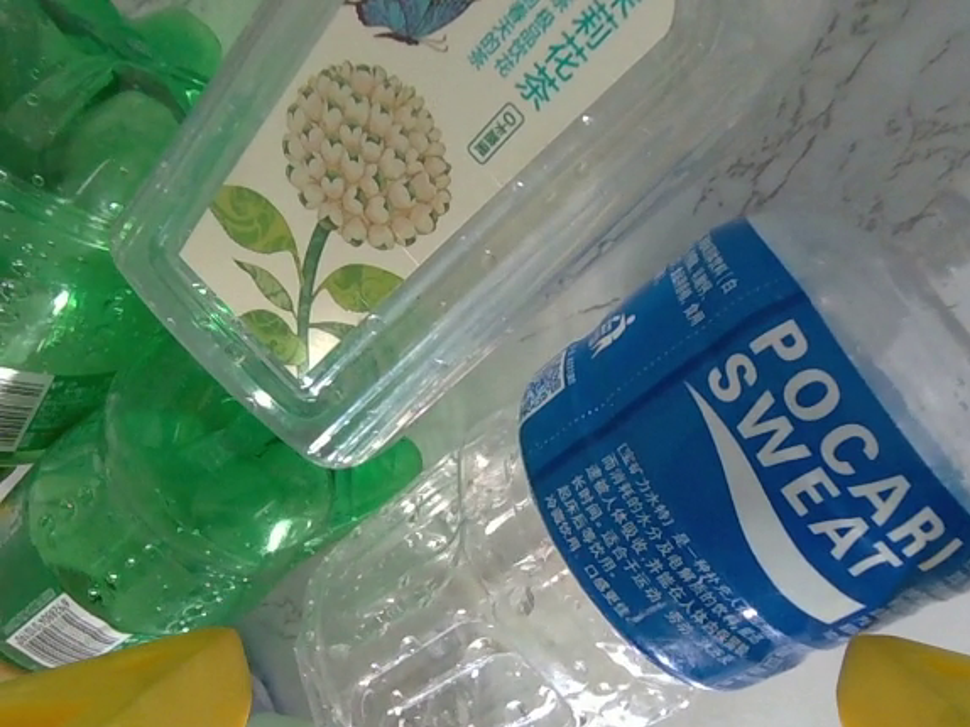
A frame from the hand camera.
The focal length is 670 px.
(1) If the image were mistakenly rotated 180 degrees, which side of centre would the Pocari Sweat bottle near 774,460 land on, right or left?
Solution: Left.
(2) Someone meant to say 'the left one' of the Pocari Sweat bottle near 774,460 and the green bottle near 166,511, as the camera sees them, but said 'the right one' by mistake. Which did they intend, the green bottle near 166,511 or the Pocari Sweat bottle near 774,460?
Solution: The green bottle.
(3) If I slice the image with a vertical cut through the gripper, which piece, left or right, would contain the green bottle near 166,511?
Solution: Left.
